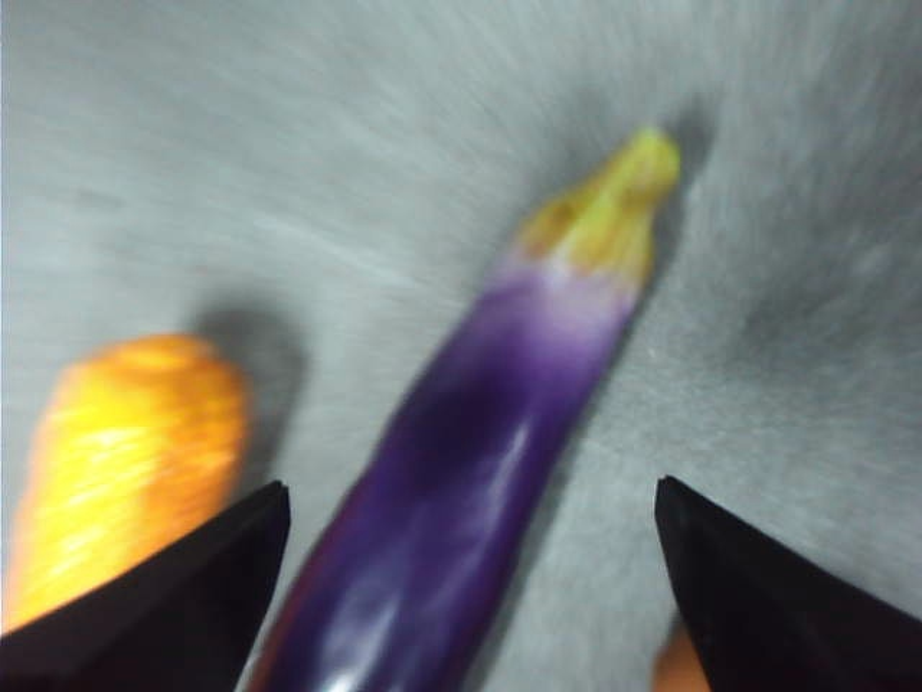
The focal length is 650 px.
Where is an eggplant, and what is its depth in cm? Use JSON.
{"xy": [461, 490], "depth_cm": 13.2}
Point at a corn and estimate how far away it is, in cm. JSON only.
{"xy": [117, 447], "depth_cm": 15.7}
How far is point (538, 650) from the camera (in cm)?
18.0
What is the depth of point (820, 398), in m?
0.160
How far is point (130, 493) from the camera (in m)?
0.160
